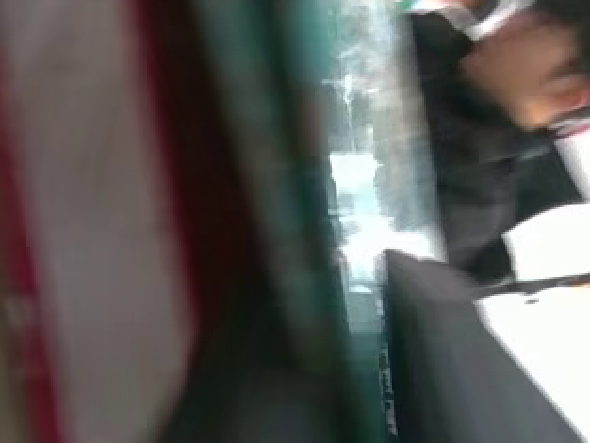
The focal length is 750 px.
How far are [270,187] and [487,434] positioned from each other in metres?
0.029

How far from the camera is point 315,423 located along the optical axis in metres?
0.065

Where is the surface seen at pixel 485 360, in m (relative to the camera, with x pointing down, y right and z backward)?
(0.013, 0.018, -0.069)

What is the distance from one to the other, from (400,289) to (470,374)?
12 millimetres

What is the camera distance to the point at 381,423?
74 millimetres

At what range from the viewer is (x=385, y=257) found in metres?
0.079

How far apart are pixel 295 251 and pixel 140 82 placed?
0.044 metres

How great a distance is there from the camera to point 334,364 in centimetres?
7.2

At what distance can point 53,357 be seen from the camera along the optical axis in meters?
0.123

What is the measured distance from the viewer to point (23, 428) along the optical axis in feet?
0.410

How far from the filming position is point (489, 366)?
2.71 inches

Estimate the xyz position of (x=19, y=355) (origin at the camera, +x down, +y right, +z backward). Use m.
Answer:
(0.023, -0.048, -0.126)

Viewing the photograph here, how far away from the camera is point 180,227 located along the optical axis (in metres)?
0.098

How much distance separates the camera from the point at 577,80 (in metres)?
0.947

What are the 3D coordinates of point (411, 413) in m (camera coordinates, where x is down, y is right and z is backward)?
(0.018, 0.011, -0.070)
